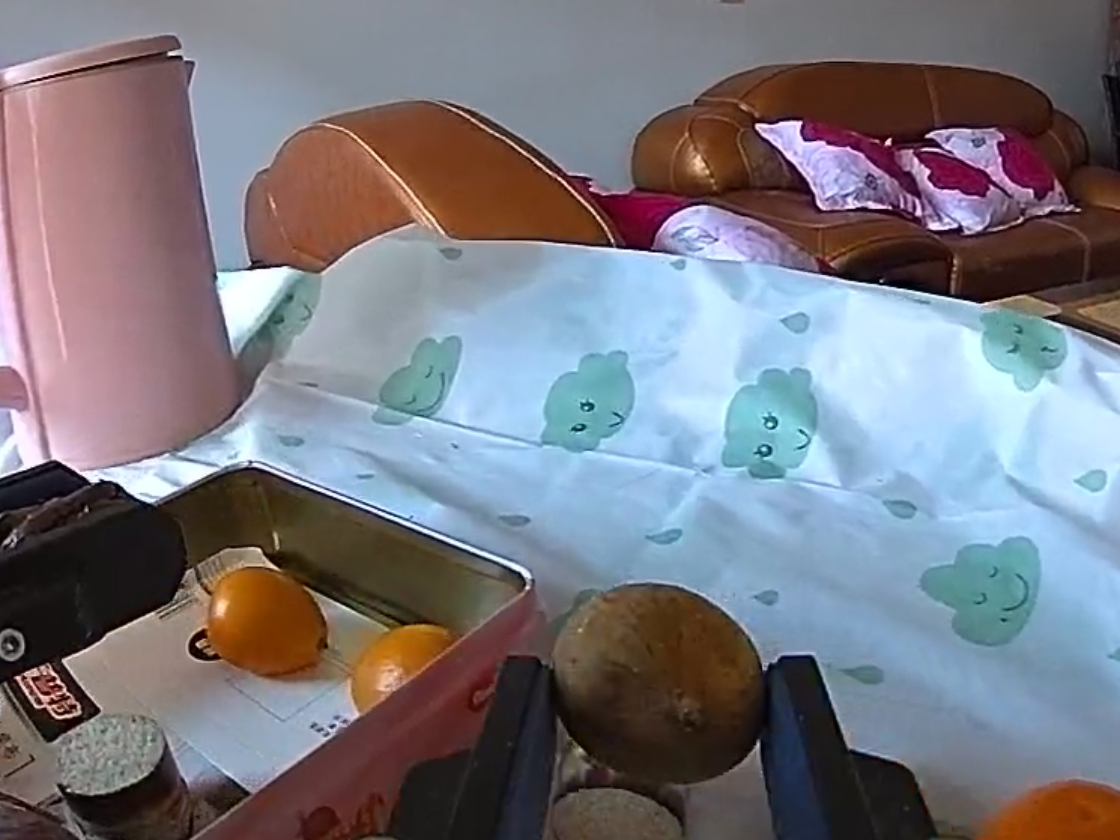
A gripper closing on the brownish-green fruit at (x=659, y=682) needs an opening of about 1.0in.
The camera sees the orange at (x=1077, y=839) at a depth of 6.9in.
